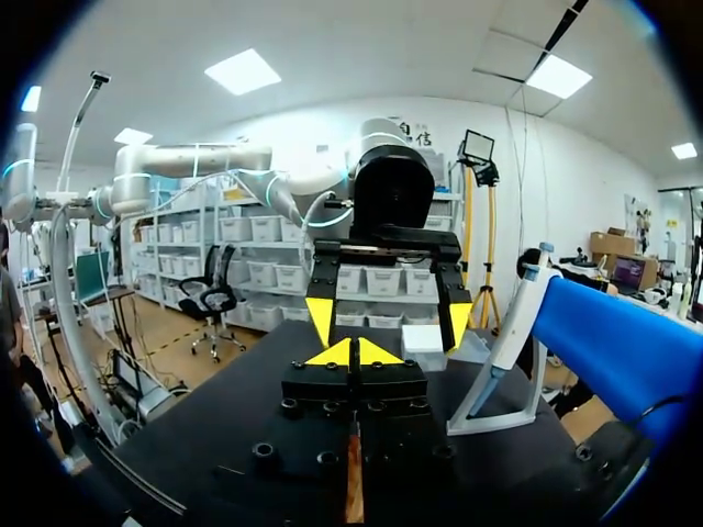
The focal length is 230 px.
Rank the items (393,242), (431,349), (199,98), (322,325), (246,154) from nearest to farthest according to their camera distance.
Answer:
1. (322,325)
2. (393,242)
3. (431,349)
4. (246,154)
5. (199,98)

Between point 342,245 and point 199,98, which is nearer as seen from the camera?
point 342,245

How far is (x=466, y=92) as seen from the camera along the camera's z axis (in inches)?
72.84

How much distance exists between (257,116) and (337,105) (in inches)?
43.57

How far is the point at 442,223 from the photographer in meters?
1.708

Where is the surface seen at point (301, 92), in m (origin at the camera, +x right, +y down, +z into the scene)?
(-0.610, -1.826, 2.067)

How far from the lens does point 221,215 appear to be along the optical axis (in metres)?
2.485

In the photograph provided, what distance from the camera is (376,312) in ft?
6.890

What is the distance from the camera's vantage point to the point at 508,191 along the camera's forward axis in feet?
6.651

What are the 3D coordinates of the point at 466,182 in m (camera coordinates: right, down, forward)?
(0.847, -0.567, 1.580)

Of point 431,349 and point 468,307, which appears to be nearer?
point 468,307

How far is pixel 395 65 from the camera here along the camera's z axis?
1.583 metres

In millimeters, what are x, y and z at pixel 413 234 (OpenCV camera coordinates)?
(51, -20, 202)

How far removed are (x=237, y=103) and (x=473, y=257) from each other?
320.8 centimetres

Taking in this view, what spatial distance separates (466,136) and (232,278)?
2.417 m

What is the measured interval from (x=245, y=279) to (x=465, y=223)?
6.883 ft

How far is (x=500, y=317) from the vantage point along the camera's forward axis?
2.138 m

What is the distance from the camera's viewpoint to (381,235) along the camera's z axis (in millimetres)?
200

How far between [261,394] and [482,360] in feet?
1.579

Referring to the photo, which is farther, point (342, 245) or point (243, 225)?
point (243, 225)

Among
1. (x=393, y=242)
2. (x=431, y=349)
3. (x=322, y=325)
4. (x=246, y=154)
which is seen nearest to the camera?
(x=322, y=325)

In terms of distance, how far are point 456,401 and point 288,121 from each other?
9.764 feet

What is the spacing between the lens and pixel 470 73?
1.480m
